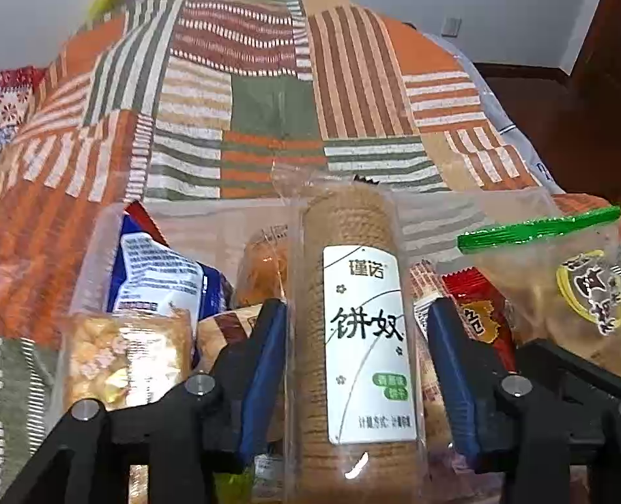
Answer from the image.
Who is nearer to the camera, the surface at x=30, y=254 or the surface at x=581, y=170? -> the surface at x=30, y=254
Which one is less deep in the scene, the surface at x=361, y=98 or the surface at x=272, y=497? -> the surface at x=272, y=497
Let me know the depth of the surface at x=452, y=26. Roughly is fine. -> 1470 millimetres
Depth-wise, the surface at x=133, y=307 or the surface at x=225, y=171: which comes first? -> the surface at x=133, y=307
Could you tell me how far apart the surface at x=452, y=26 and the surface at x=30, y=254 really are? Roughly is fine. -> 1772 millimetres
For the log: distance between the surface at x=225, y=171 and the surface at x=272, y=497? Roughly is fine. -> 315 millimetres
